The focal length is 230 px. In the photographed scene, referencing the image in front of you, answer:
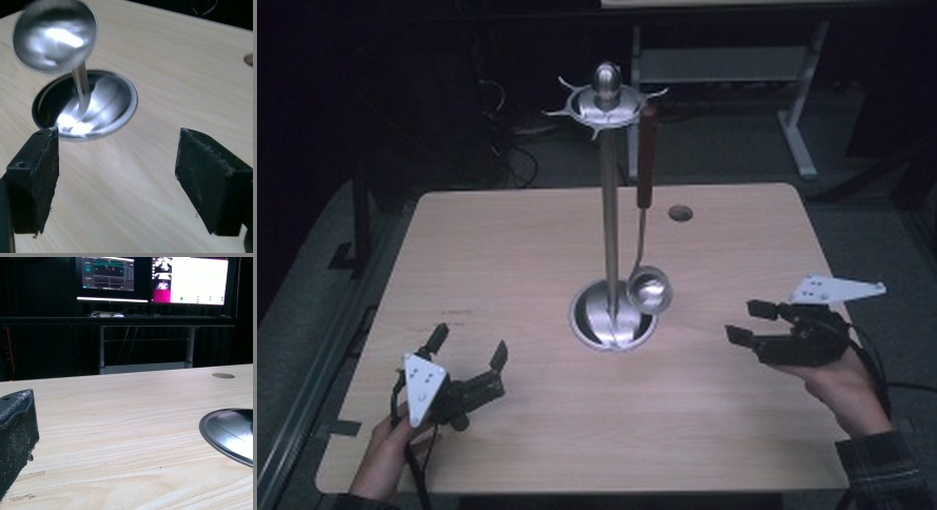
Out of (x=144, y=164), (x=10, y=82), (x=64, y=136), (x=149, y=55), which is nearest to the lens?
(x=144, y=164)

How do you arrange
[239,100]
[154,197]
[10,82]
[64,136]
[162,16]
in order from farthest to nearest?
1. [162,16]
2. [10,82]
3. [239,100]
4. [64,136]
5. [154,197]

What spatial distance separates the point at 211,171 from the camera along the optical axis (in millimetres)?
80

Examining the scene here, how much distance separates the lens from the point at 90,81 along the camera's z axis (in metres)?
0.34

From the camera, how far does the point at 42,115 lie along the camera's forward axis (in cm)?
29.6

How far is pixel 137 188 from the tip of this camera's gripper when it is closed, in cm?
13.0

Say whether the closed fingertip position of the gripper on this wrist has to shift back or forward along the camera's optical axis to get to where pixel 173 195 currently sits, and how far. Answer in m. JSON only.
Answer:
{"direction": "forward", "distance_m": 0.113}

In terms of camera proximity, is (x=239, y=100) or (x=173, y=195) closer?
(x=173, y=195)

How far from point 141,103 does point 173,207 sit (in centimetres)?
14.3

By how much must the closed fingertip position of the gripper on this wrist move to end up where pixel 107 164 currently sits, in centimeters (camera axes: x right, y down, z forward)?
(-1.5, 3.5, 13.5)

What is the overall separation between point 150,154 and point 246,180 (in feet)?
0.61

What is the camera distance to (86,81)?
299 millimetres

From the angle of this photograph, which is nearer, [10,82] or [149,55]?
[10,82]

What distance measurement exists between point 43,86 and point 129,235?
25.0 cm

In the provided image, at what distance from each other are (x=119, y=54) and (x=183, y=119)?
0.584 feet

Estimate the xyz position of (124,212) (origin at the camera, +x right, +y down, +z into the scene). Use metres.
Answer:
(-0.002, 0.079, 0.213)

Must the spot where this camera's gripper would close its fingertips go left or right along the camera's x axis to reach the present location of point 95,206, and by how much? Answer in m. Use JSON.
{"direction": "left", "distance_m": 0.023}

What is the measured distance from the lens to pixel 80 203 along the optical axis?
0.22m

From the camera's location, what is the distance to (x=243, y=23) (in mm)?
1514

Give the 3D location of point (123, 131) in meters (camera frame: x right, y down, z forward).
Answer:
(-0.004, 0.006, 0.280)

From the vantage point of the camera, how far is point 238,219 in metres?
0.08

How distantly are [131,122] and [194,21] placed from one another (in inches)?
11.72

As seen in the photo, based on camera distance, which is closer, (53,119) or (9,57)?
(53,119)

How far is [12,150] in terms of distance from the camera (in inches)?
10.33

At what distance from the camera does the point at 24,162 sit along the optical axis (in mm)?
67

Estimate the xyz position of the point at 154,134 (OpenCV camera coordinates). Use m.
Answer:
(0.032, 0.009, 0.276)

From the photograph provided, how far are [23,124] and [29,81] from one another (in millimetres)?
98
